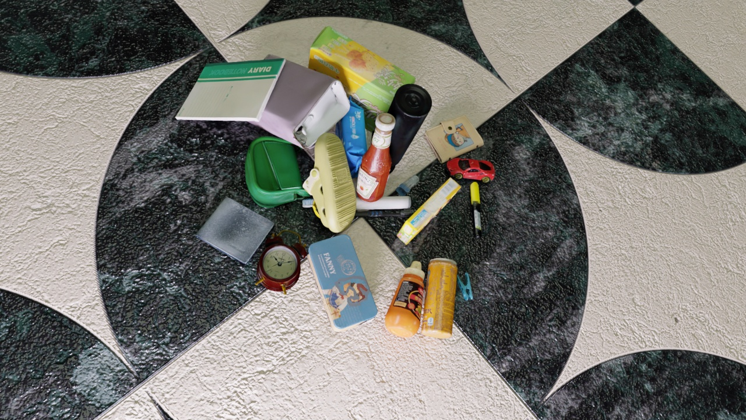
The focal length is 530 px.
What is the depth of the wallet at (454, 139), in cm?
118.5
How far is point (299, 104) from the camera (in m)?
1.009
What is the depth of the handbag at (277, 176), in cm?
105.8
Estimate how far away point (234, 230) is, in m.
0.999
